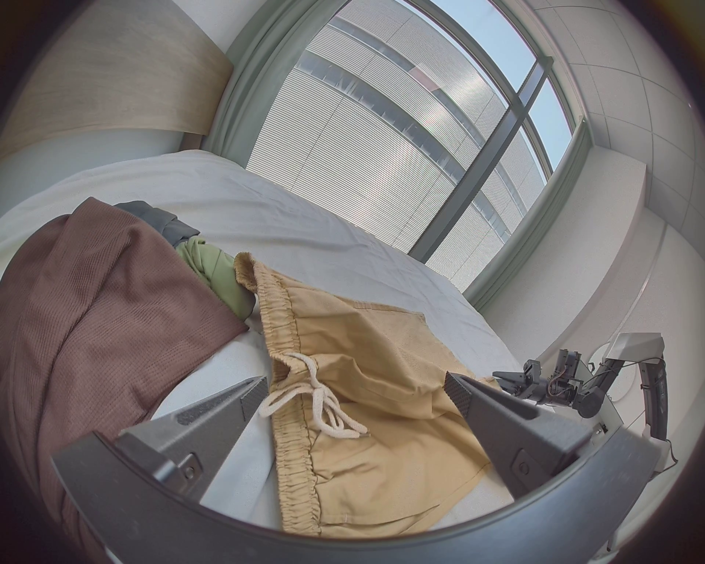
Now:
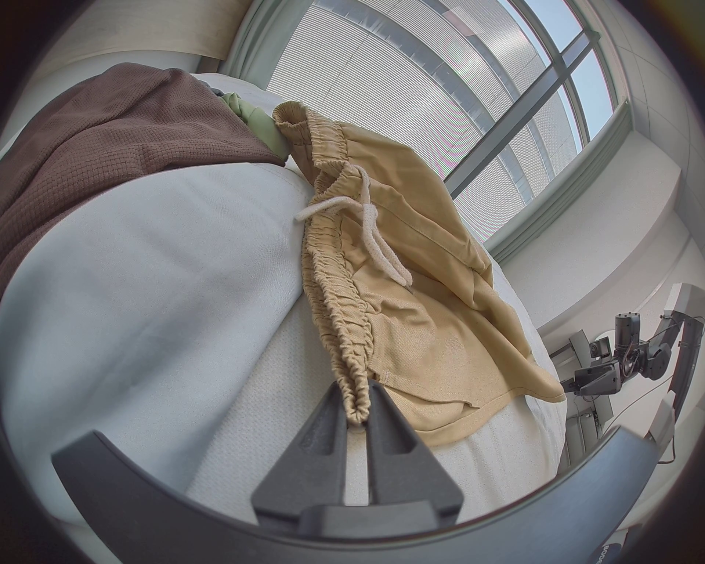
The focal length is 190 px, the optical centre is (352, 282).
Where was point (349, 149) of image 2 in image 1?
[299, 329]
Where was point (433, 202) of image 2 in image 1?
[382, 362]
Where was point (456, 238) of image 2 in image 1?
[405, 389]
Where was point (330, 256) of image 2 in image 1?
[292, 437]
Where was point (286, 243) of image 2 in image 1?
[256, 432]
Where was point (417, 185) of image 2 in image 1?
[366, 347]
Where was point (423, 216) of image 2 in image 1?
[372, 377]
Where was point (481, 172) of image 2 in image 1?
[457, 220]
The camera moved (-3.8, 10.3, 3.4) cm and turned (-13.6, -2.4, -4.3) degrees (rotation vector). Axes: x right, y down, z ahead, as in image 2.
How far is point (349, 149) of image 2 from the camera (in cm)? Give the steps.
Match in image 1: (299, 329)
Lens distortion: too large to triangulate
Depth by eye ≈ 13.2 cm
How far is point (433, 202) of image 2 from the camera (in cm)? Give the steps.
Match in image 1: (382, 362)
Lens distortion: too large to triangulate
Depth by eye ≈ 14.7 cm
